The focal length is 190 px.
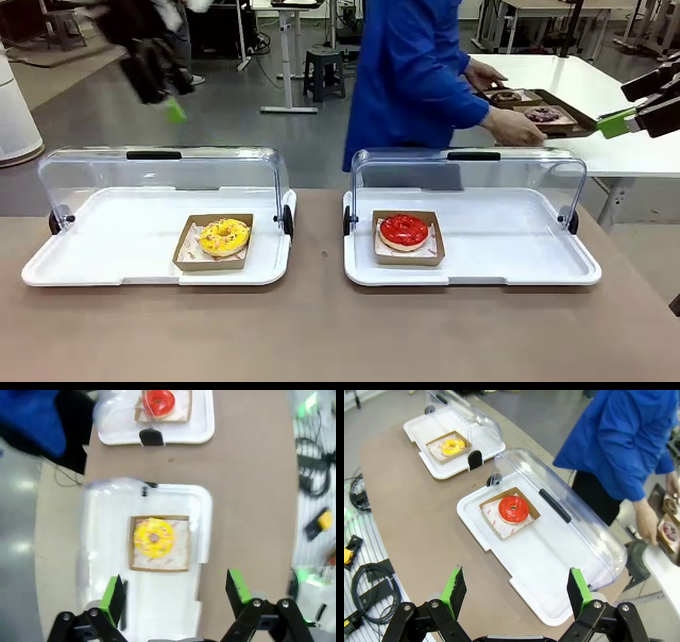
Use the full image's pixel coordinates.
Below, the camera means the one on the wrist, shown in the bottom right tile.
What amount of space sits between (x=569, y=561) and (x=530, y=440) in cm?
196.3

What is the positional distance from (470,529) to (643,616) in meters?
1.810

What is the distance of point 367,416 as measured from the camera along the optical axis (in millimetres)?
2077

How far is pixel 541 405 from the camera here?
8.778 feet

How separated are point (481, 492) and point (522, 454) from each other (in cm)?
18.3

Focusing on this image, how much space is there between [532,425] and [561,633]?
2475 millimetres

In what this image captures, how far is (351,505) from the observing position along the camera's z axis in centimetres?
65.0

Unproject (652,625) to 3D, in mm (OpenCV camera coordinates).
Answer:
(1368, 1023, 1278)

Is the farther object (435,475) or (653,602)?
(653,602)

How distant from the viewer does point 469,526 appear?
0.531 m

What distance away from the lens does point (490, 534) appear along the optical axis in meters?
0.544

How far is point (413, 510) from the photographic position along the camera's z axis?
553mm

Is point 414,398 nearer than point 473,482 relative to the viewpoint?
No

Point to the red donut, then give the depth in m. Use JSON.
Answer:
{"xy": [513, 508], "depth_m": 0.567}

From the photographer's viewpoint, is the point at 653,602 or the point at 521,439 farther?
the point at 521,439

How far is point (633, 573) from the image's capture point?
48.26 inches

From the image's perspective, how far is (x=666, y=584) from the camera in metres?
0.559

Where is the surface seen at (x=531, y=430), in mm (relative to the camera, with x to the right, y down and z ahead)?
(250, -1152, 2272)
